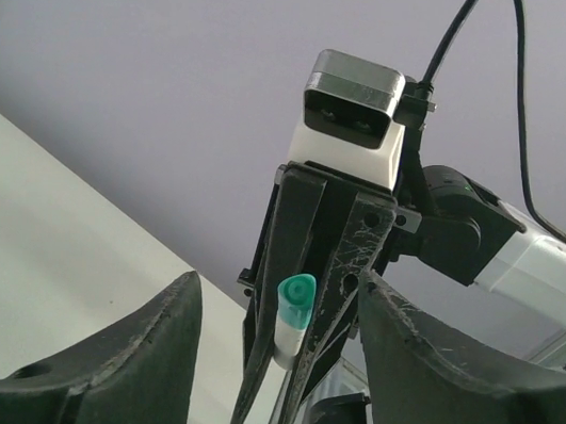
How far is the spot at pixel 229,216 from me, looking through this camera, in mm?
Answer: Roughly 739 millimetres.
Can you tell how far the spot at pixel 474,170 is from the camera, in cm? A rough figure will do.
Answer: Roughly 64 centimetres.
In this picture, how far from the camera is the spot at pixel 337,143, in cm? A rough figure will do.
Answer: Roughly 23 centimetres.
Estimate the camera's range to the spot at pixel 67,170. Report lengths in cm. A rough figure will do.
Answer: Roughly 70 centimetres.
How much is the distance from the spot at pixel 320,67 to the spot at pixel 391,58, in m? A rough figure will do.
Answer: Roughly 0.46 metres.
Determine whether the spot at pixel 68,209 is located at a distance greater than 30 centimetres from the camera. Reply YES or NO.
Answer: YES.
